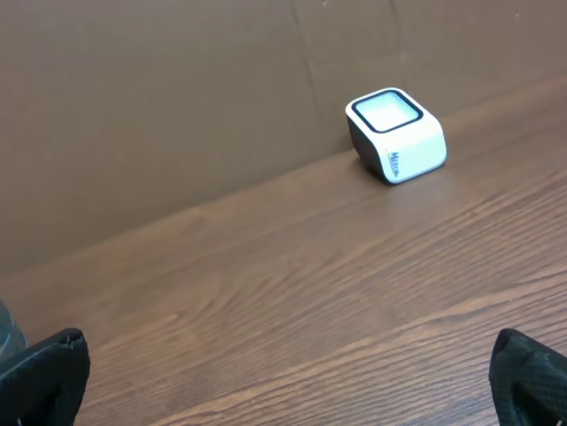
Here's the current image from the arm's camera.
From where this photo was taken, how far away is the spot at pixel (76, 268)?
The depth is 569 mm.

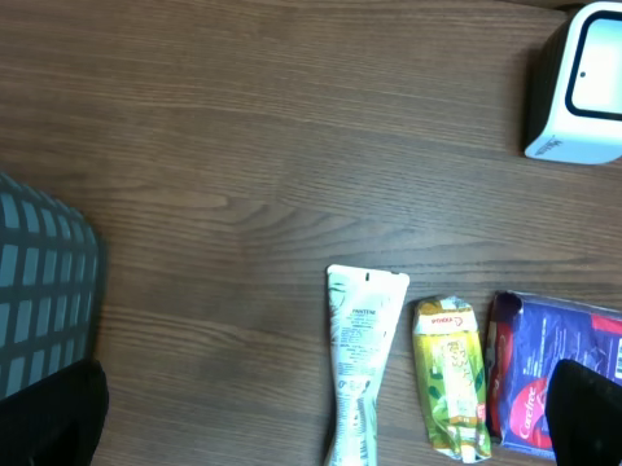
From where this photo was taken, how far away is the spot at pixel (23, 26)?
The depth is 447 mm.

